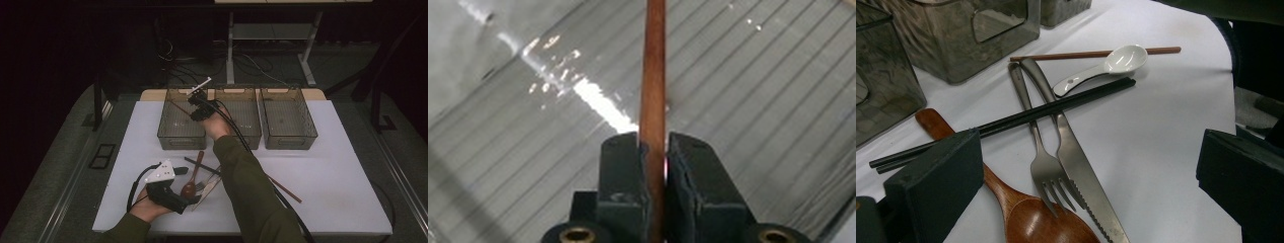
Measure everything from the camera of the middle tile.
Question: Tell me the distance between the camera and pixel (540,222).
Answer: about 185 mm

Question: camera to pixel (805,92) distance pls
Answer: about 214 mm

Question: How much distance separates the camera from pixel (592,25)?
Answer: about 226 mm

Question: How far is pixel (442,106) located from pixel (805,92)?
Answer: about 173 mm

Question: What's the distance to pixel (743,16) from the camera position?
Answer: about 232 mm

Question: Camera distance of pixel (442,106)?
Answer: about 199 mm

Question: Which object has the greater depth, pixel (620,210) or pixel (572,94)?
Answer: pixel (572,94)

